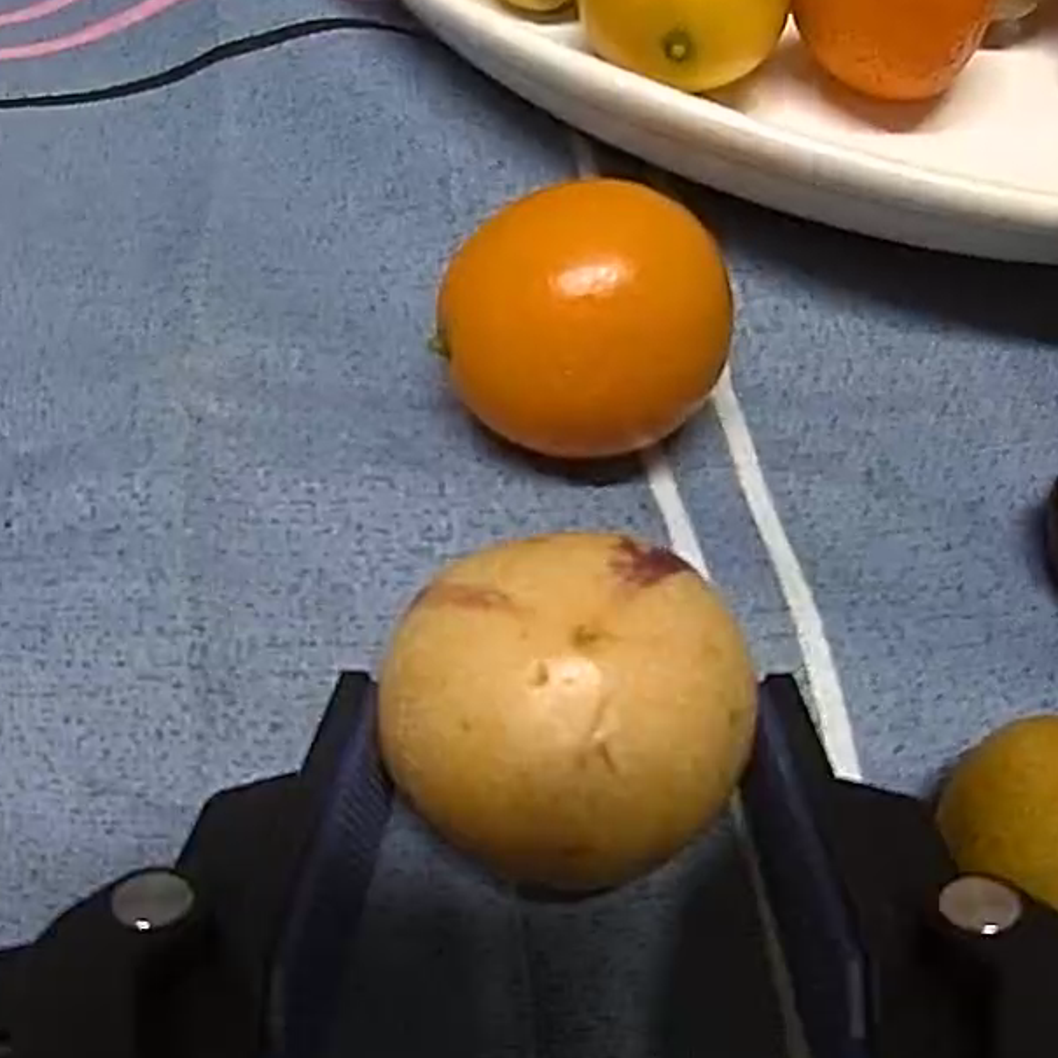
The breadth of the orange near (584, 315) is about 3.7 cm.
